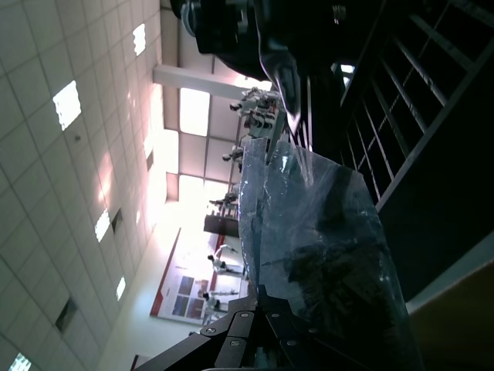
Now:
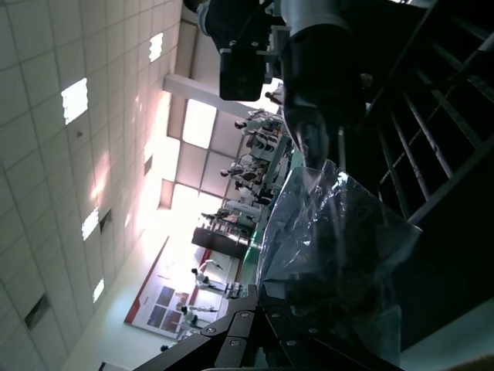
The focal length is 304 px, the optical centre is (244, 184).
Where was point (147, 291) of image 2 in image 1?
[167, 282]
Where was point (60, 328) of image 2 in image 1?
[90, 327]
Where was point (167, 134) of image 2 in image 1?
[165, 127]
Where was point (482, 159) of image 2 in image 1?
[475, 78]
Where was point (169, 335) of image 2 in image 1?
[195, 322]
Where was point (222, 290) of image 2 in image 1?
[240, 272]
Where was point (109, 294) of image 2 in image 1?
[131, 290]
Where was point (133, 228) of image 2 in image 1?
[145, 224]
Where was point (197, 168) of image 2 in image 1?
[198, 157]
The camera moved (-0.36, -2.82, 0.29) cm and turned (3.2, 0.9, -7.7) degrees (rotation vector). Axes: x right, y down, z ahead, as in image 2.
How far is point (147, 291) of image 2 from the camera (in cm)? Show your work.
Same point in image 1: (167, 282)
Lens distortion: small
Corrected for the turn = (167, 282) rotated by (-3.2, -0.9, 7.7) degrees = (146, 290)
Shift in x = 146 - 147 = -1 px, too small to triangulate
Estimated depth ≈ 782.4 cm
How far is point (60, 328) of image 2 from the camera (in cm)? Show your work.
Same point in image 1: (90, 327)
Lens distortion: small
Corrected for the turn = (90, 327) rotated by (-3.2, -0.9, 7.7) degrees = (60, 326)
Shift in y = 326 - 328 = -2 px, too small to triangulate
Estimated depth ≈ 602.5 cm
